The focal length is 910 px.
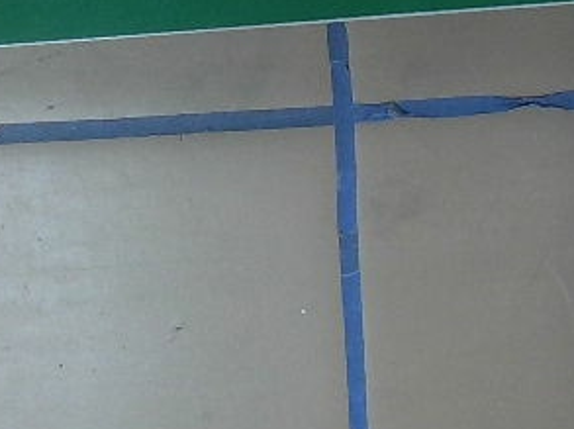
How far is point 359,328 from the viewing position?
484mm

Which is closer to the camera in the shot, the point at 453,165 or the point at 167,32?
the point at 167,32

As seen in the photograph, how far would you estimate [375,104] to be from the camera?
1.493 ft

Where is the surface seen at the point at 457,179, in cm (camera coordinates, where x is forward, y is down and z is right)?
(46.2, -1.8, 8.7)

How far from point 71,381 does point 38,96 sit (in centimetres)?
15.4

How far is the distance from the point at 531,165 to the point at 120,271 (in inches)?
8.66

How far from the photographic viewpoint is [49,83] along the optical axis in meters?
0.460

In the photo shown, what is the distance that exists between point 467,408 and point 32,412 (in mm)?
237

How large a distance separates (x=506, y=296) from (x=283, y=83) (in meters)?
0.162

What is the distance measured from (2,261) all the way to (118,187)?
0.244ft

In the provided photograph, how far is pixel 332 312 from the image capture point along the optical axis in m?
0.483

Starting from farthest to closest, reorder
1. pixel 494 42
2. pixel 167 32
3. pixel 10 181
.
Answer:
pixel 10 181, pixel 494 42, pixel 167 32

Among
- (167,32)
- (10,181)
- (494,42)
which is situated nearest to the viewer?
(167,32)

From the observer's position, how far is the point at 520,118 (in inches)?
17.85

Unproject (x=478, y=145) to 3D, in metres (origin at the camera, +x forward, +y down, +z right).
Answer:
(0.458, -0.035, 0.097)

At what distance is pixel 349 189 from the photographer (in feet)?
1.530

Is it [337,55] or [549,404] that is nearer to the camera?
[337,55]

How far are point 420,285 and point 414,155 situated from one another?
0.069 m

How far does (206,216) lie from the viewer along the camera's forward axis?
0.473m

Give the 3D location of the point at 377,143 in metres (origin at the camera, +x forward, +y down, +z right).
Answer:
(0.460, -0.036, 0.046)

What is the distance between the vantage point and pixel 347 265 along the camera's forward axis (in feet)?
1.562

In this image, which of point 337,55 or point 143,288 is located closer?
point 337,55

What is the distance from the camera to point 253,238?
0.475 m
